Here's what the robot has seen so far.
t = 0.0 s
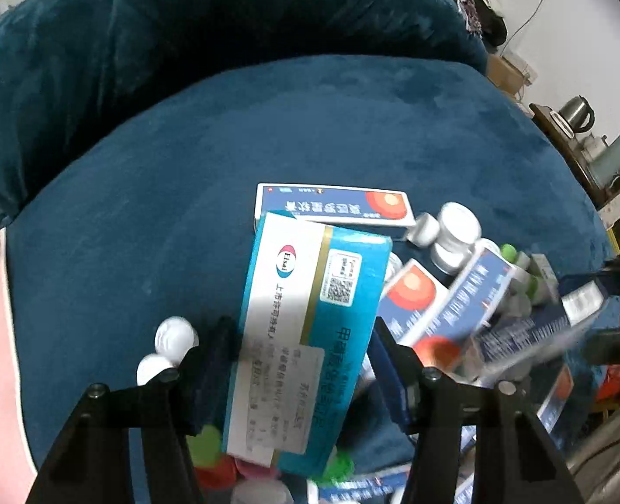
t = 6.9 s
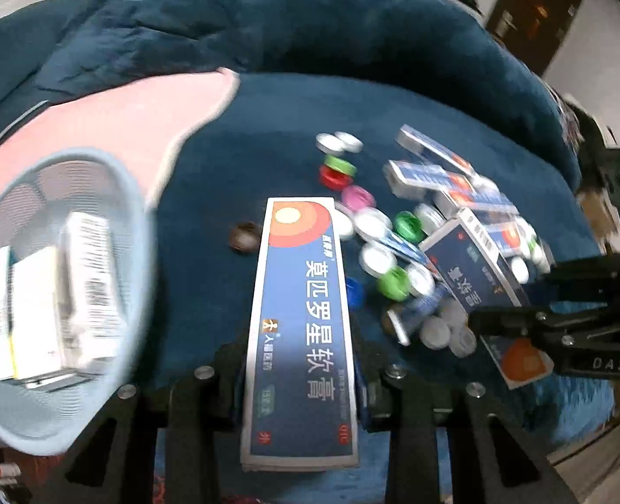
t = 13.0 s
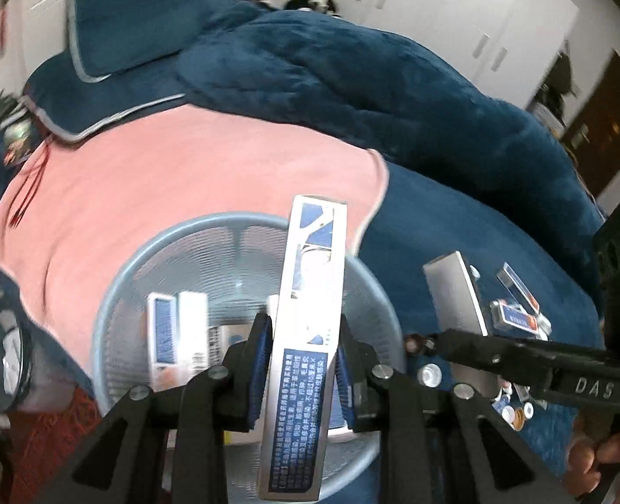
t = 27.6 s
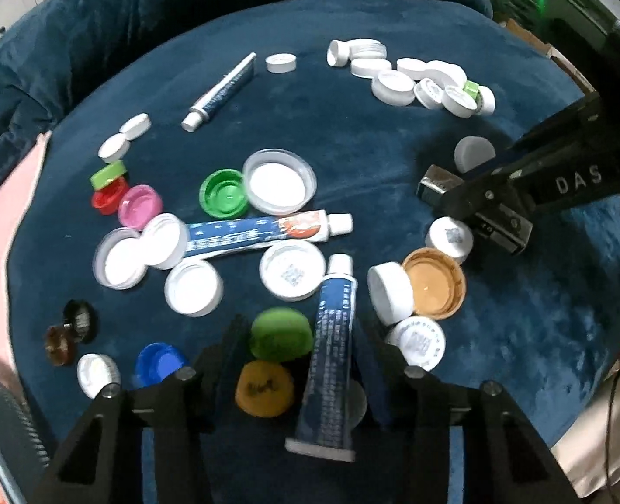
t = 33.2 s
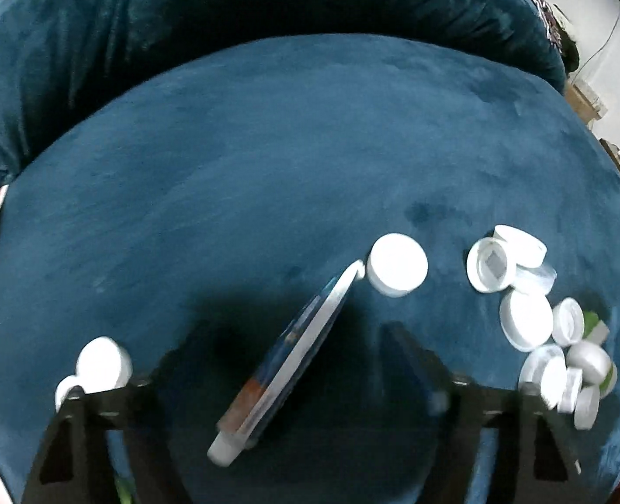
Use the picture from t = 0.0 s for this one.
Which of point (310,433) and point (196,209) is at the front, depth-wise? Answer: Point (310,433)
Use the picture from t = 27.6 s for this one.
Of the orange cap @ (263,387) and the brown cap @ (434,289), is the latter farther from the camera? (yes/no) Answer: Yes
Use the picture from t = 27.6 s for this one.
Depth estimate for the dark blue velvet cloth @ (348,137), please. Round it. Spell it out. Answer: Eighteen centimetres
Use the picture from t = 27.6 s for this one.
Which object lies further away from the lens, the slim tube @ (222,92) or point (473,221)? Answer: The slim tube @ (222,92)
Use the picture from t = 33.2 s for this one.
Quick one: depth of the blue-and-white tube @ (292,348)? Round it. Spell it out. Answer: Ten centimetres
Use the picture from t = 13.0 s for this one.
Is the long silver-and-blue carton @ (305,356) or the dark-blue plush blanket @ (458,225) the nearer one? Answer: The long silver-and-blue carton
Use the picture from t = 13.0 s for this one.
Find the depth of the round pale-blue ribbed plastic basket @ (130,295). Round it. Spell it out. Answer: Nineteen centimetres
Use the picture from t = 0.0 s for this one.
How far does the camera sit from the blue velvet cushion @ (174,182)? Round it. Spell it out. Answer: Twenty-three centimetres
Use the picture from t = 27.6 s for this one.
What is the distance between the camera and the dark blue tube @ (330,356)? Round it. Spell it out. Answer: Eleven centimetres
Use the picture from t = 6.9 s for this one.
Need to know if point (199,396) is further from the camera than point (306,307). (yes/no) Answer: No
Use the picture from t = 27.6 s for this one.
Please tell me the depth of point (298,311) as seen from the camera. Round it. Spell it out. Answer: Fourteen centimetres
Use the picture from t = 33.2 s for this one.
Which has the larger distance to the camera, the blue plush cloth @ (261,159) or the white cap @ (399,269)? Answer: The blue plush cloth
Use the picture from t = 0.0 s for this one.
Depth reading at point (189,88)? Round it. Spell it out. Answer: Twenty-nine centimetres
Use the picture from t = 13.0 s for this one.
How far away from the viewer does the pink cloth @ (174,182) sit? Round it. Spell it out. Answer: Thirty-five centimetres
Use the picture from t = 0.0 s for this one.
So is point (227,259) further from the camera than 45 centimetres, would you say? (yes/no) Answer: No
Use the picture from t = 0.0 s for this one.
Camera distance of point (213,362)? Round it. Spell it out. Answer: Eight centimetres
